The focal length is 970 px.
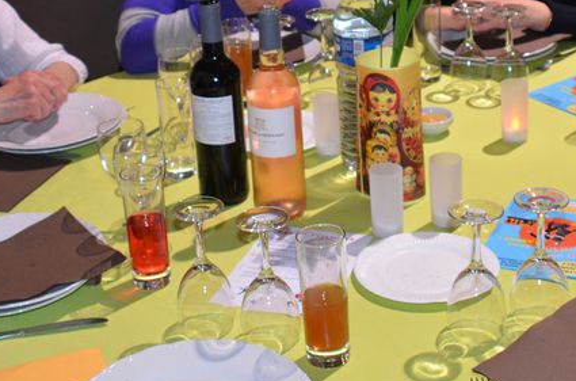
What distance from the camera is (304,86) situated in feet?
8.00

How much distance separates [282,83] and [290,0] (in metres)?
1.14

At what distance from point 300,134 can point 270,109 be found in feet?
0.30

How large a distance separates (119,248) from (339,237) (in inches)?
20.2

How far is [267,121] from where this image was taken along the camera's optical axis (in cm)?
172

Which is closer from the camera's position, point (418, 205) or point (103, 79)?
point (418, 205)

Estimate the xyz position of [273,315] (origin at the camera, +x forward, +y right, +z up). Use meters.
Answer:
(1.53, -0.02, -0.19)

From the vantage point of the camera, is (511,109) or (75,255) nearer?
(75,255)

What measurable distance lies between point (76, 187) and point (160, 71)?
1.15 ft

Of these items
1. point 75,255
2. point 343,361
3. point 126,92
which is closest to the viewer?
point 343,361

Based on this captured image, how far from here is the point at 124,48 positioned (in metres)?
2.70

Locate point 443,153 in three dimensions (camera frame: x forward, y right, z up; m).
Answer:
(1.80, 0.29, 0.07)

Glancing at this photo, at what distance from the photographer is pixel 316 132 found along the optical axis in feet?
6.81

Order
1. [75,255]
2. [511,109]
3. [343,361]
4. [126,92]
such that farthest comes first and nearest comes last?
1. [126,92]
2. [511,109]
3. [75,255]
4. [343,361]

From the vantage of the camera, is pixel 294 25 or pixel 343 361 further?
pixel 294 25

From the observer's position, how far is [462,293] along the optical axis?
1457mm

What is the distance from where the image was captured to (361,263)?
163 cm

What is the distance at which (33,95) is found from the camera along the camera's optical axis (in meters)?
2.26

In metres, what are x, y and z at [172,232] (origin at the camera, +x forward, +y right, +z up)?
(1.83, -0.21, -0.08)

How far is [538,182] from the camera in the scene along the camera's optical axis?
189 centimetres

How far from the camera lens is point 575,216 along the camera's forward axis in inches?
69.4

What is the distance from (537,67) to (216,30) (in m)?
1.14

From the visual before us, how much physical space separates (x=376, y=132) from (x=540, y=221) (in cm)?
40
